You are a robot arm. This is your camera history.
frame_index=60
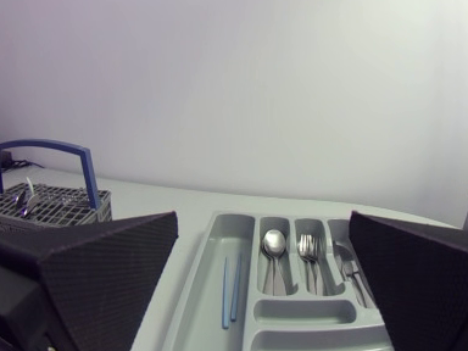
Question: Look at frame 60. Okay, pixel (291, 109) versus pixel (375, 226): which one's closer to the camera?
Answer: Pixel (375, 226).

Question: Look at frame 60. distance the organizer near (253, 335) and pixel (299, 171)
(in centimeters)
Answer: 58.4 cm.

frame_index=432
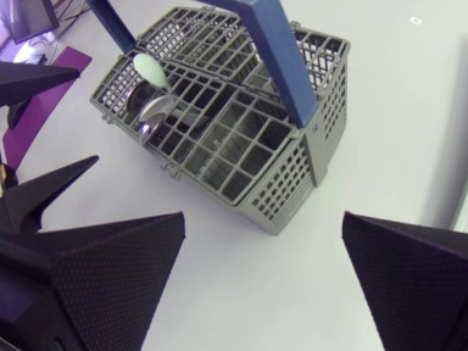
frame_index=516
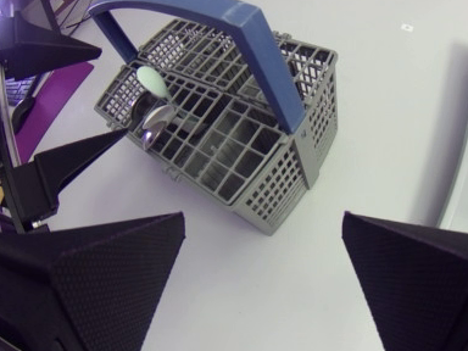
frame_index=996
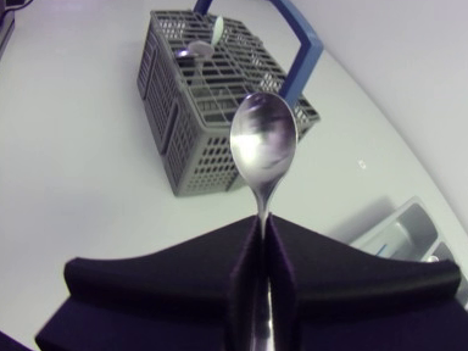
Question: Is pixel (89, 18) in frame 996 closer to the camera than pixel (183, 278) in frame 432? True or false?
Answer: False.

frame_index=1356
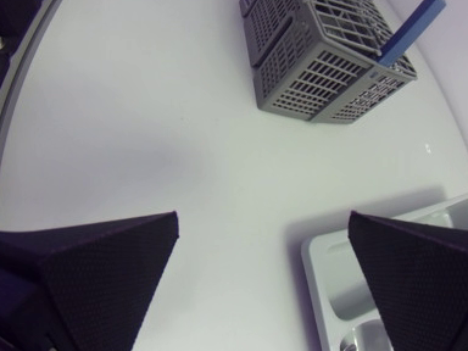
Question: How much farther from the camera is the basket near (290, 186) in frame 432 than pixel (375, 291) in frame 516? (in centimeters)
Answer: 12.7 cm.

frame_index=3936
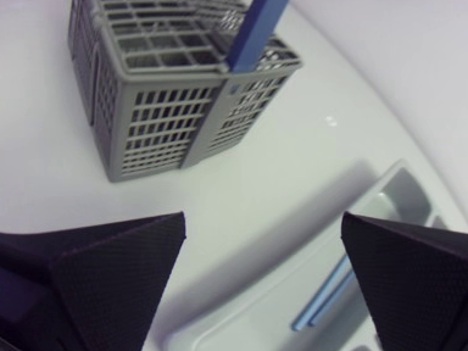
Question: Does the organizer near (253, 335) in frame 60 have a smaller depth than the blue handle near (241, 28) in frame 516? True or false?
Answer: False.

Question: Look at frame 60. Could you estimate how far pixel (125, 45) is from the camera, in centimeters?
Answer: 77.1 cm.

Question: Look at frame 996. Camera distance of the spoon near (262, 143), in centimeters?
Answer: 11.0 cm.

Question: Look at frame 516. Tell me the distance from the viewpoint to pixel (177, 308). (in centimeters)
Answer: 28.2 cm.

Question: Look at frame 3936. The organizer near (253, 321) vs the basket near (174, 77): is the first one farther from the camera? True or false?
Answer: True.

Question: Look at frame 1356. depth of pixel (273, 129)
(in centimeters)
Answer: 29.1 cm.

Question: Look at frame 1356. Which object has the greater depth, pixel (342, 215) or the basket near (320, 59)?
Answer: Pixel (342, 215).

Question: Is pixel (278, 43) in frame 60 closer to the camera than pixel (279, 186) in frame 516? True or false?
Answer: False.

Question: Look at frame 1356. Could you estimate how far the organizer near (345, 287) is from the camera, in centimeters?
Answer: 25.2 cm.

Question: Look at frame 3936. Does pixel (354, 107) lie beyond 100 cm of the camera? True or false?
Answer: False.

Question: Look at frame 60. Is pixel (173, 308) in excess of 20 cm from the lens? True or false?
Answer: True.

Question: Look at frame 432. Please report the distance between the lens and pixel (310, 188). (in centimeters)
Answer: 25.2 cm.

